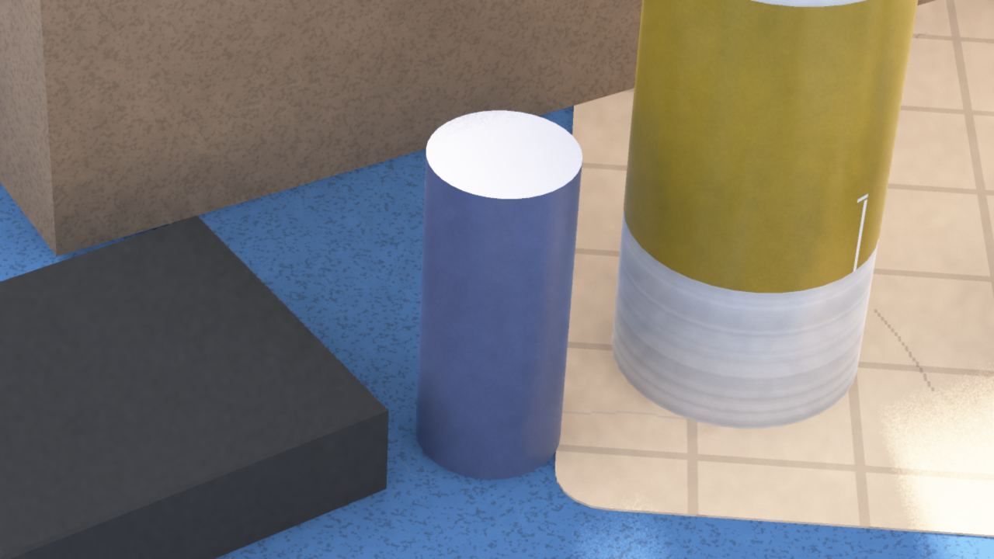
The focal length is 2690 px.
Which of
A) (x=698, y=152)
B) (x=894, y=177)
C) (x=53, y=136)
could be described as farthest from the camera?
(x=894, y=177)

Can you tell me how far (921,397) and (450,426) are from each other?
118 millimetres

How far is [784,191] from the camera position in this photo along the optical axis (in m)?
0.589

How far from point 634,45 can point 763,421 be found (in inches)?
5.81

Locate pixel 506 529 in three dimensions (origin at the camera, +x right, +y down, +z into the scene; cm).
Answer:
(0.2, 5.6, 59.8)

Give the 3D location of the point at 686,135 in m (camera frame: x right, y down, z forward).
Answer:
(0.042, -0.032, 0.588)

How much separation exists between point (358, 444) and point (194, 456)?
0.038 m

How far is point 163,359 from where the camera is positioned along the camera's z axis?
0.602m

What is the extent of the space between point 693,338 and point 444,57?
0.412ft

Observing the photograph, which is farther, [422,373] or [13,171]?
[13,171]

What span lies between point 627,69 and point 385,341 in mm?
131

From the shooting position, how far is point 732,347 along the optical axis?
615 mm

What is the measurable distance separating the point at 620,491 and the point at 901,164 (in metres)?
0.159

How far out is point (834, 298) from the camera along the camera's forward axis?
0.614 m

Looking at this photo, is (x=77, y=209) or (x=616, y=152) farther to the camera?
(x=616, y=152)

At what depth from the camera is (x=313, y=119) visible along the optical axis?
0.690 meters

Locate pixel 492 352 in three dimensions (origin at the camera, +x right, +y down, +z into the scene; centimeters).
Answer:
(-0.1, 1.6, 58.9)

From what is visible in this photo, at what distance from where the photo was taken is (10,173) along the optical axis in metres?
0.685

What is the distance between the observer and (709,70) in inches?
22.66

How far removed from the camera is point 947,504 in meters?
0.611

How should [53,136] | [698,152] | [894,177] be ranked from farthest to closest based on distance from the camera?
[894,177]
[53,136]
[698,152]

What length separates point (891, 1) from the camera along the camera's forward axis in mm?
569
